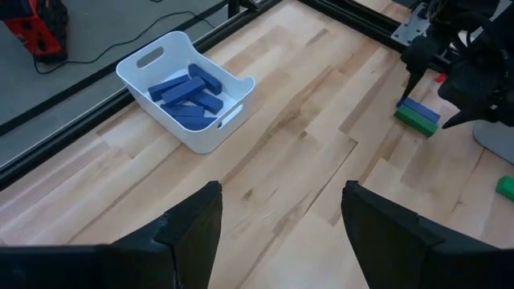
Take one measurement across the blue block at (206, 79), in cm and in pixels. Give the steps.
Real size ≈ 8.0 cm
Edge pixels: (188, 66), (221, 91)
Size in pixels = sqrt((221 - 188)^2 + (91 - 66)^2) = 41 px
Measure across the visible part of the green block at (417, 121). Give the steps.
Real size ≈ 7.4 cm
Edge pixels: (398, 110), (435, 132)
Size in pixels = sqrt((435 - 398)^2 + (132 - 110)^2) = 43 px
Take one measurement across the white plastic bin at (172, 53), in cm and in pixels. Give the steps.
Real size ≈ 20.8 cm
Edge pixels: (143, 48), (238, 127)
Size in pixels = sqrt((238 - 143)^2 + (127 - 48)^2) = 124 px
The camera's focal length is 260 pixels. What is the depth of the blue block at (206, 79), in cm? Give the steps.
Distance from the camera = focal length * real size / size in pixels = 260 * 8.0 / 41 = 50.7 cm
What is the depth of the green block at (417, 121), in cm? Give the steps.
Distance from the camera = focal length * real size / size in pixels = 260 * 7.4 / 43 = 44.7 cm
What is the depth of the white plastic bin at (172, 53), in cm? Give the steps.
Distance from the camera = focal length * real size / size in pixels = 260 * 20.8 / 124 = 43.6 cm
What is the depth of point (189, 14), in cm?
199.7
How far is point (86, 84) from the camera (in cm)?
157.4
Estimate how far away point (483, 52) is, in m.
0.340
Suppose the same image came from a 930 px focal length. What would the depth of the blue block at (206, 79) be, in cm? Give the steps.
Distance from the camera = focal length * real size / size in pixels = 930 * 8.0 / 41 = 181.5 cm
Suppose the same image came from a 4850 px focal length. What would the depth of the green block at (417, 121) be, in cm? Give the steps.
Distance from the camera = focal length * real size / size in pixels = 4850 * 7.4 / 43 = 834.7 cm
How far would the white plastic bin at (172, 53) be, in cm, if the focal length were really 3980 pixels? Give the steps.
Distance from the camera = focal length * real size / size in pixels = 3980 * 20.8 / 124 = 667.6 cm
